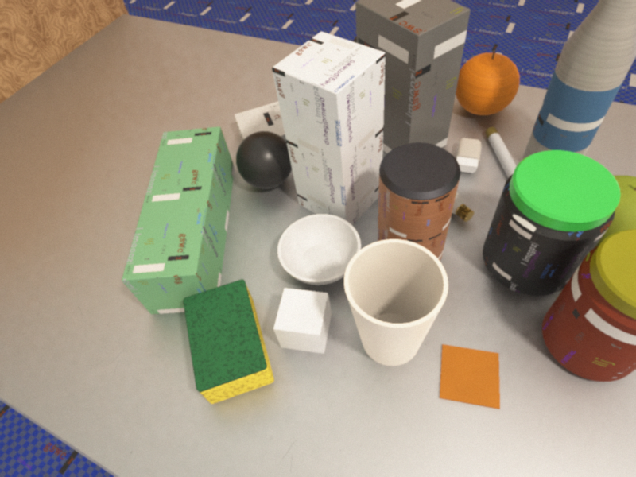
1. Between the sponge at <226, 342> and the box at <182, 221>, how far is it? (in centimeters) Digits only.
12.8
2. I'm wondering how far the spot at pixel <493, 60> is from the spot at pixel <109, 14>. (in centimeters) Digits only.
70.7
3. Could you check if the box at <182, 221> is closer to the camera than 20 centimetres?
no
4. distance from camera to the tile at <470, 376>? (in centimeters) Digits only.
37.2
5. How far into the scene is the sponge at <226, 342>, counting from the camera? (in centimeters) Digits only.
37.3
